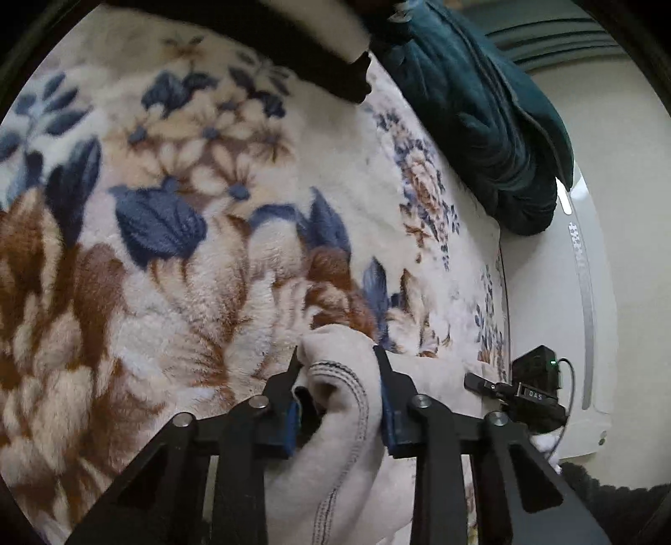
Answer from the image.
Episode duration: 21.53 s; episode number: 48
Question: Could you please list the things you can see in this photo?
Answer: I can see a blanket with a flower pattern, a pale fabric item with a stitched edge, some dark teal fabric, a white surface, a small black device with a cable, and the black gripper.

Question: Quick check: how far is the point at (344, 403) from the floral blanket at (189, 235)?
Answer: about 9.3 cm

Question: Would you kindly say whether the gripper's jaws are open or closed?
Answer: The jaws are open, with a gap between them where pale fabric can be seen.

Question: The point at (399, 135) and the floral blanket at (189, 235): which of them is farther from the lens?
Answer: the point at (399, 135)

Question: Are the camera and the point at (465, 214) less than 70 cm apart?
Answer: yes

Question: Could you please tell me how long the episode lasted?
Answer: 21.53 s

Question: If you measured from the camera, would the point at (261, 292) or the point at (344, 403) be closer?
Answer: the point at (344, 403)

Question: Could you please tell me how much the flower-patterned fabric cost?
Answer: I'm sorry, but the photo doesn't show what the fabric cost, so I can't tell.

